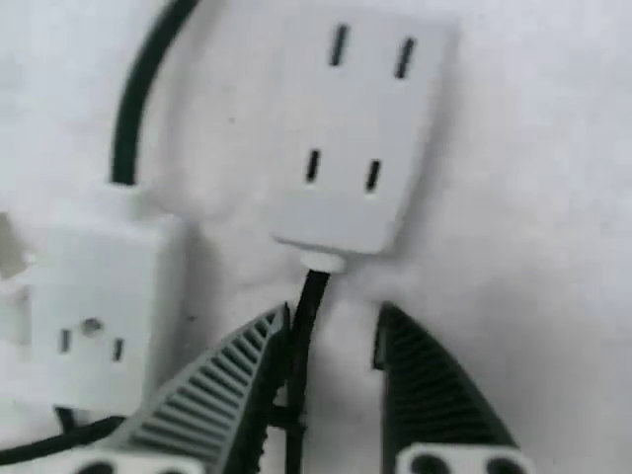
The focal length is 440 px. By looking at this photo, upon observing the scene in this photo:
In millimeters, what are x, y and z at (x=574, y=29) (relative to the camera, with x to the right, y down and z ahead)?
(53, -43, 92)

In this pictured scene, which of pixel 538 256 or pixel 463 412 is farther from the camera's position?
pixel 538 256

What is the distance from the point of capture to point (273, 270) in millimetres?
117

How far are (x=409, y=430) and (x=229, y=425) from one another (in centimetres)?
3.4

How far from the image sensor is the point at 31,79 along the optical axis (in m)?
0.100

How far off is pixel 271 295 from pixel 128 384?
4.0cm

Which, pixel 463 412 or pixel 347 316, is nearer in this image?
pixel 463 412

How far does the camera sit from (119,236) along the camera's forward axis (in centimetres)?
9.7

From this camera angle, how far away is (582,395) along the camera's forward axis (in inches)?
5.06

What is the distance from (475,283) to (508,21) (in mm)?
61

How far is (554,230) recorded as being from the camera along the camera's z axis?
10.9 centimetres

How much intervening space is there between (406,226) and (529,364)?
0.055m

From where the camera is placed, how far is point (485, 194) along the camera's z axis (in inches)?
4.19

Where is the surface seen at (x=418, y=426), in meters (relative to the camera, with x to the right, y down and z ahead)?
(0.019, 0.036, 0.085)

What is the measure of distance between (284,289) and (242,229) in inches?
0.79

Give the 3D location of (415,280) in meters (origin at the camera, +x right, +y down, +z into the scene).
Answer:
(0.026, 0.011, 0.116)

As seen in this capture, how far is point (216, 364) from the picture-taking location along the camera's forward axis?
10.0cm

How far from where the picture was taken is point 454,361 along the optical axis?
3.84 inches

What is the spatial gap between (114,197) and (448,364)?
8.2 cm

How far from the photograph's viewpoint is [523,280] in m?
0.115
